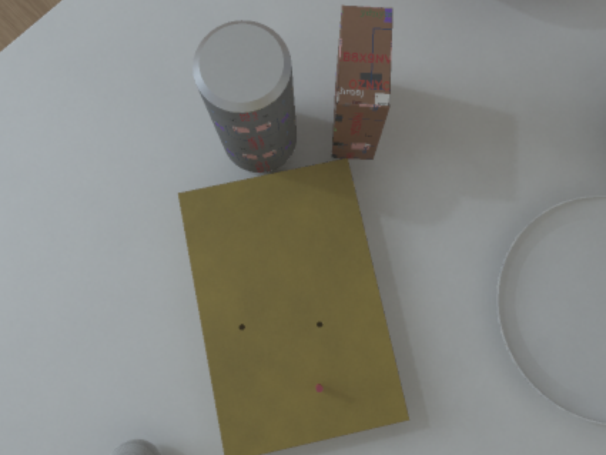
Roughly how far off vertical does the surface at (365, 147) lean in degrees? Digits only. 0
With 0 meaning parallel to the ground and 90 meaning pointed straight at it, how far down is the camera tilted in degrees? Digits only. 80
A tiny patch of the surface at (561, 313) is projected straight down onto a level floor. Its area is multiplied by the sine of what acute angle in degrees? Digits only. 90
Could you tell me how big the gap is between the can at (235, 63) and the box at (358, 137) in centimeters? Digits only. 2.6
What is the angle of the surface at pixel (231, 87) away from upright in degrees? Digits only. 90
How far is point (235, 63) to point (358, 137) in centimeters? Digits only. 11.0
